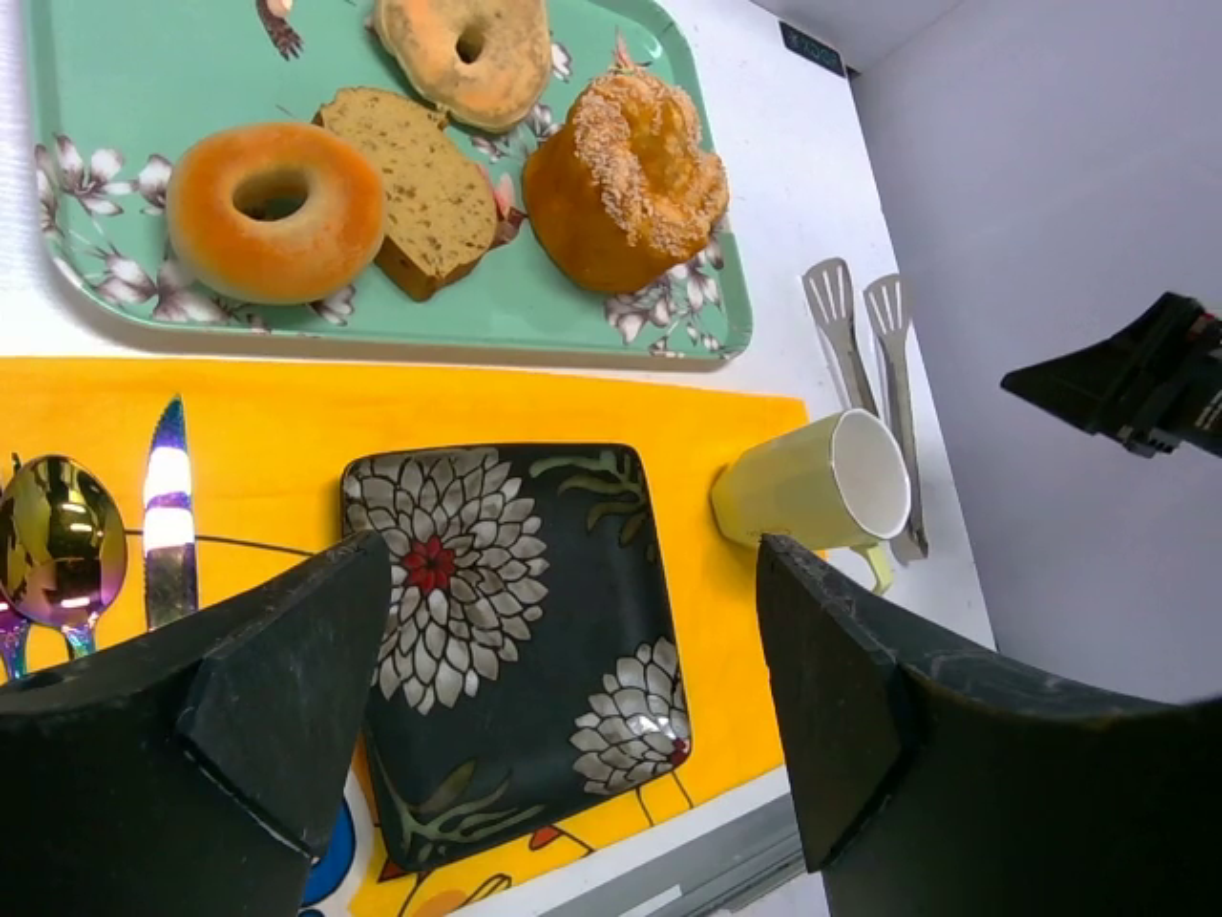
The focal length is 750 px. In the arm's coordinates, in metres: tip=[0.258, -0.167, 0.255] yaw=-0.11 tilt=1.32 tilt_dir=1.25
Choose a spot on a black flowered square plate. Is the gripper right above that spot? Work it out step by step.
Black flowered square plate: pixel (527, 702)
Spot straight below the gripper: (248, 650)
Gap right in the image ≈ 0.142 m
Gap up in the image ≈ -0.017 m
Image right, in the arm's axes = (cos(yaw), sin(yaw)) = (cos(-0.11), sin(-0.11)) = (0.994, -0.110)
Image up, in the arm's axes = (-sin(yaw), cos(yaw)) = (0.110, 0.994)
Move = gap right × image right + gap up × image up = 0.142 × (0.994, -0.110) + (-0.017) × (0.110, 0.994) = (0.139, -0.033) m
New position = tip + move = (0.258, -0.167) + (0.139, -0.033) = (0.397, -0.200) m
Length of the move = √(0.139² + (-0.033)²) = 0.143 m
Lined up (within 0.02 m)? 0.143 ≥ 0.02, so no
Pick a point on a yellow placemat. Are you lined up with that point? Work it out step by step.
Yellow placemat: pixel (273, 428)
Spot straight below the gripper: (248, 650)
Gap right in the image ≈ -0.005 m (measured in the arm's xy plane; from this camera angle, the point appears right of the landing spot)
Gap up in the image ≈ 0.102 m
Image right, in the arm's axes = (cos(yaw), sin(yaw)) = (cos(-0.11), sin(-0.11)) = (0.994, -0.110)
Image up, in the arm's axes = (-sin(yaw), cos(yaw)) = (0.110, 0.994)
Move = gap right × image right + gap up × image up = -0.005 × (0.994, -0.110) + 0.102 × (0.110, 0.994) = (0.006, 0.102) m
New position = tip + move = (0.258, -0.167) + (0.006, 0.102) = (0.264, -0.065) m
Length of the move = √(0.006² + 0.102²) = 0.102 m
Lined up (within 0.02 m)? 0.102 ≥ 0.02, so no
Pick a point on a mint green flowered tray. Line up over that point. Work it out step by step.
Mint green flowered tray: pixel (134, 77)
Spot straight below the gripper: (248, 650)
Gap right in the image ≈ -0.094 m
Gap up in the image ≈ 0.259 m
Image right, in the arm's axes = (cos(yaw), sin(yaw)) = (cos(-0.11), sin(-0.11)) = (0.994, -0.110)
Image up, in the arm's axes = (-sin(yaw), cos(yaw)) = (0.110, 0.994)
Move = gap right × image right + gap up × image up = -0.094 × (0.994, -0.110) + 0.259 × (0.110, 0.994) = (-0.065, 0.268) m
New position = tip + move = (0.258, -0.167) + (-0.065, 0.268) = (0.193, 0.101) m
Length of the move = √((-0.065)² + 0.268²) = 0.276 m
Already lined up (within 0.02 m)? 0.276 ≥ 0.02, so no
